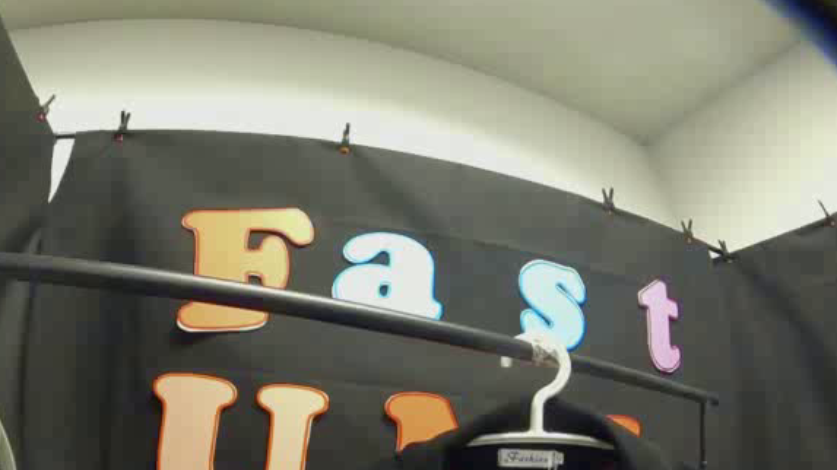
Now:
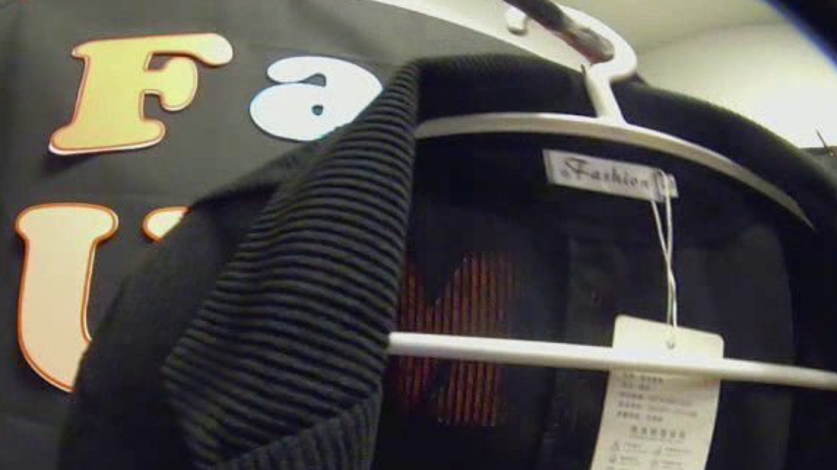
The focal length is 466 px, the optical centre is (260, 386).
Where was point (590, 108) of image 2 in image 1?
[528, 424]
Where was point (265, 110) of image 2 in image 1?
[343, 291]
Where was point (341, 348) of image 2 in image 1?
out of view
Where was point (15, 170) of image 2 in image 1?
[144, 330]
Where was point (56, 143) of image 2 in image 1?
[183, 320]
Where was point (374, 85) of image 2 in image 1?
[427, 263]
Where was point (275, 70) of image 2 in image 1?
[349, 250]
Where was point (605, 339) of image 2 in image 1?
out of view
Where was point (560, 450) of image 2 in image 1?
out of view
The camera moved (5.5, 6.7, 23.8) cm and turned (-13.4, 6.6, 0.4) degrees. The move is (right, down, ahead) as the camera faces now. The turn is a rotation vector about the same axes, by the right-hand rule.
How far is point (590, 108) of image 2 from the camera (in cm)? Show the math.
Same point in image 1: (528, 424)
Lens distortion: too large to triangulate
Depth by eye: about 10.6 cm
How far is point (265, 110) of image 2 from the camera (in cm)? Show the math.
Same point in image 1: (343, 291)
Lens distortion: too large to triangulate
Depth by eye: about 62.2 cm
